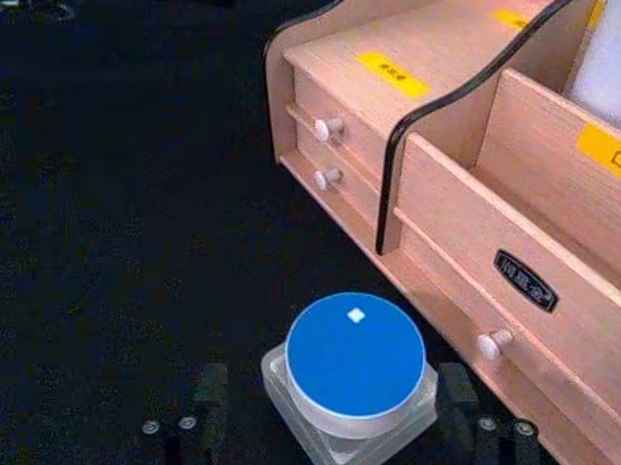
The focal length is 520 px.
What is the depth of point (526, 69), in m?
0.256
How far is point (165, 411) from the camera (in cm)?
24.0
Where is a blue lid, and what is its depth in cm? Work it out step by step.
Pixel: (354, 348)
Edge pixels: (287, 355), (424, 355)
Span in the image = 424 - 287 = 137 px
True span ~ 5.2 cm
Distance = focal length * true span / span in the image = 520 * 5.2 / 137 = 19.7 cm
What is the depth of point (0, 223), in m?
0.324
